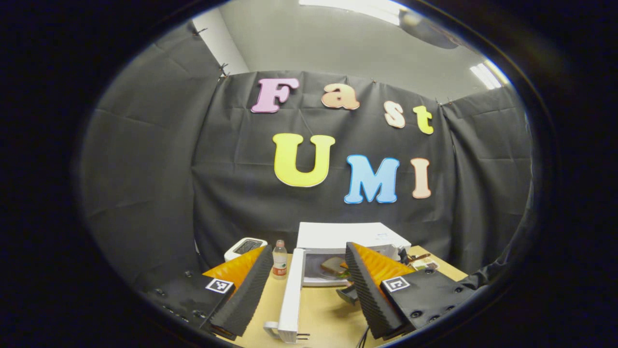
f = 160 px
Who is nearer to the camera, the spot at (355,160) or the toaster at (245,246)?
toaster at (245,246)
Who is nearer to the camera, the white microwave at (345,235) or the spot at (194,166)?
white microwave at (345,235)
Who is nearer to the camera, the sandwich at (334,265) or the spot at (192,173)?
sandwich at (334,265)
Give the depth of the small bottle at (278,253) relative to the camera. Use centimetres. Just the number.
54.1
